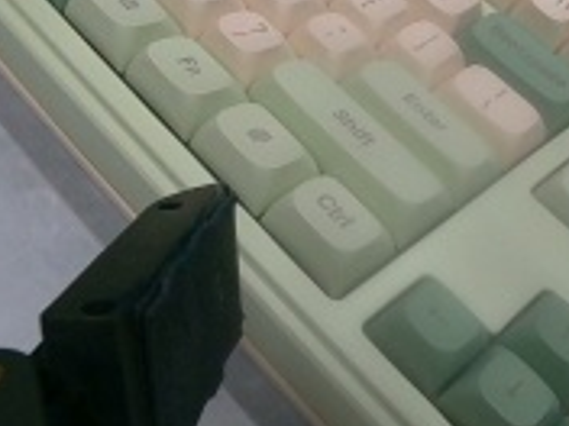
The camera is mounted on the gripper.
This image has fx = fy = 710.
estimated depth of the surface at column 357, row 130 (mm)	153
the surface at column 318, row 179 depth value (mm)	144
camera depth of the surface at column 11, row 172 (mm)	168
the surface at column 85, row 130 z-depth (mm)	160
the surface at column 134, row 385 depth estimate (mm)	70
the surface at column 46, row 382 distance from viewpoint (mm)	72
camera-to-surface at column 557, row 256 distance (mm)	149
